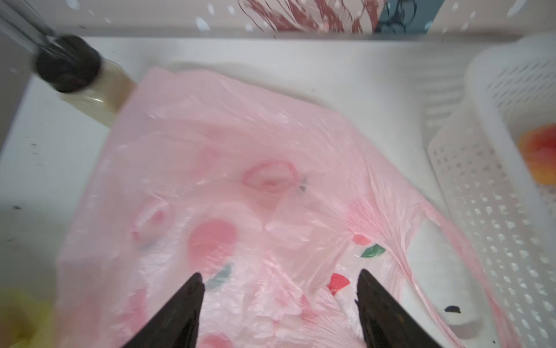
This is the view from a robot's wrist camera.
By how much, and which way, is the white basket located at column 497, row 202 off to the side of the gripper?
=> Right 7.0 in
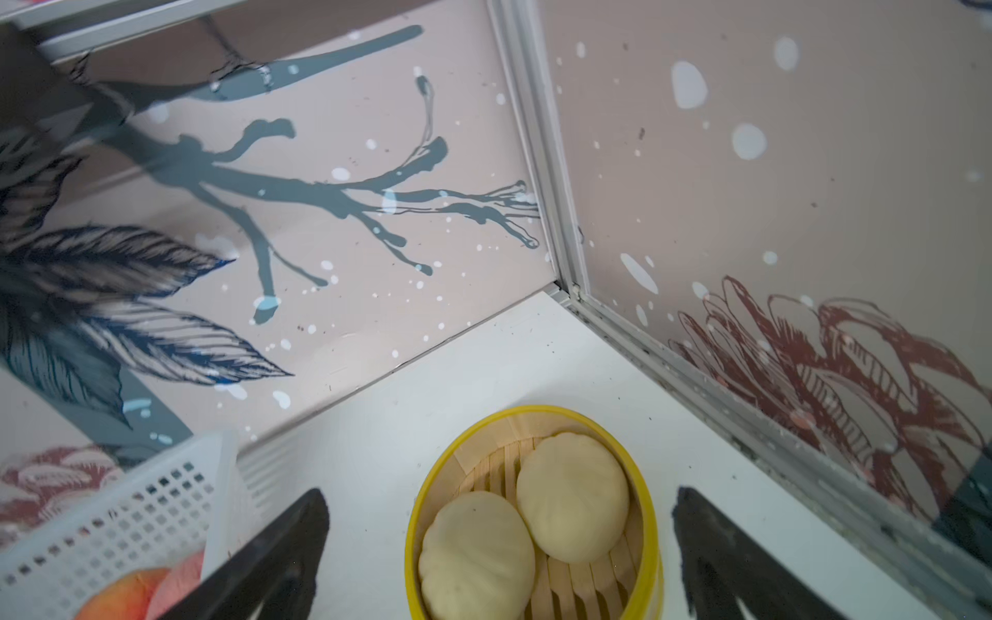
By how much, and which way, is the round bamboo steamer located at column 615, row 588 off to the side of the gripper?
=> Right 2.7 in
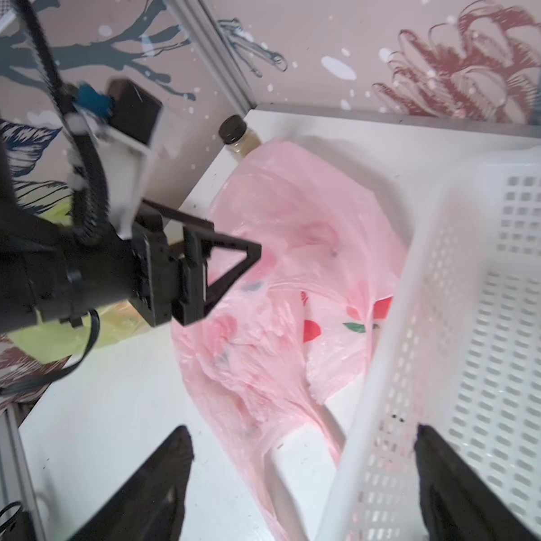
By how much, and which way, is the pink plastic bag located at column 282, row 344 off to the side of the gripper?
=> Left 1.0 in
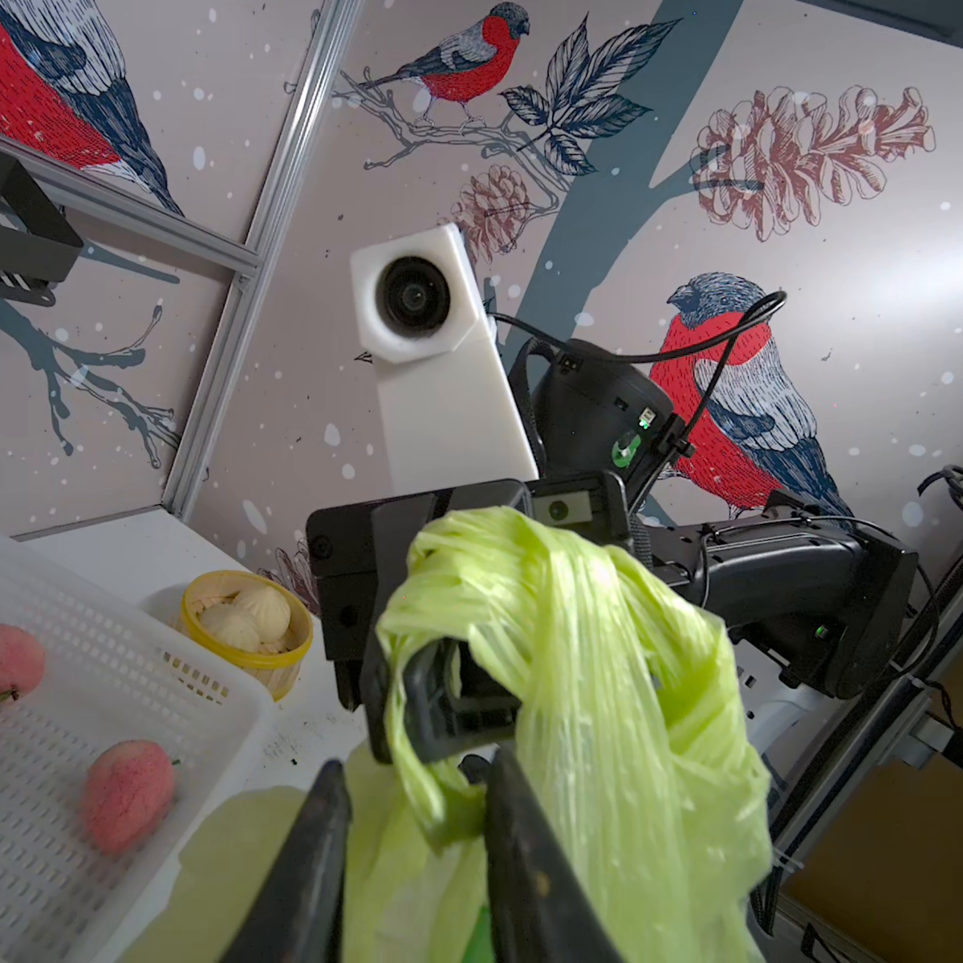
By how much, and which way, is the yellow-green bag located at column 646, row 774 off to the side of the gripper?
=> Right 1.7 in
